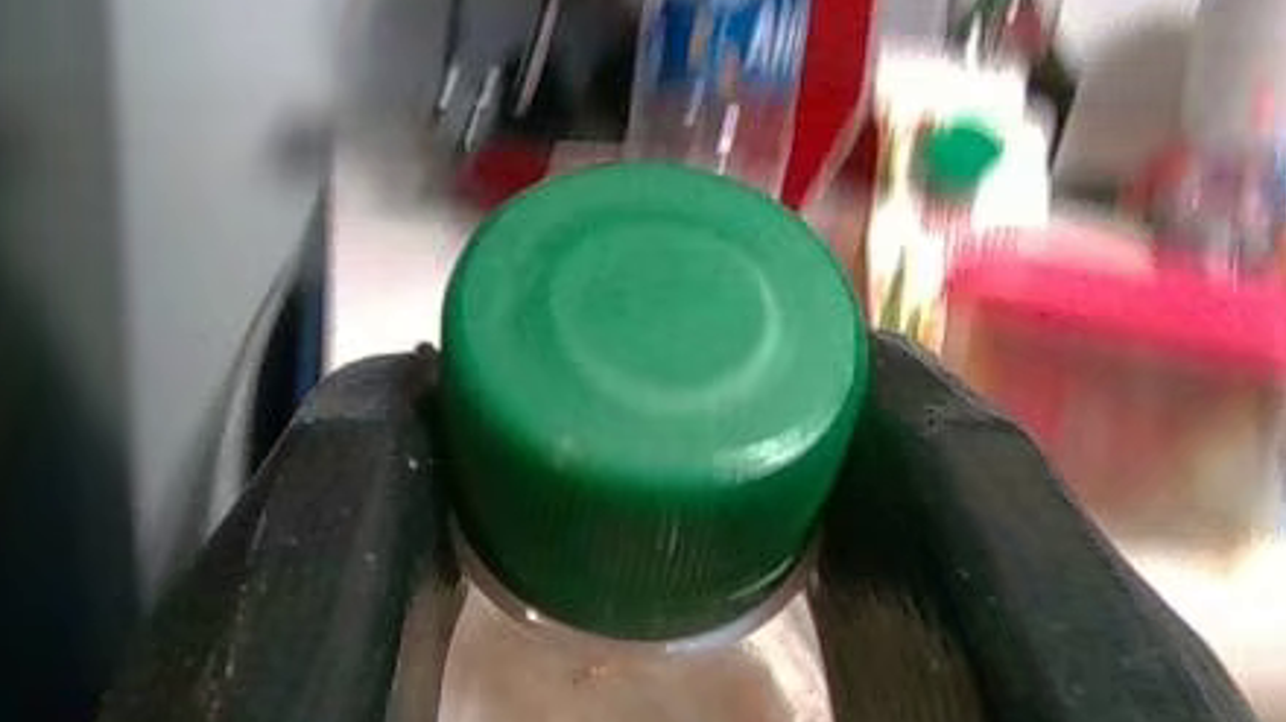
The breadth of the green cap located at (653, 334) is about 3 cm.
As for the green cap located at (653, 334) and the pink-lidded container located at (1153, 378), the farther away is the pink-lidded container.
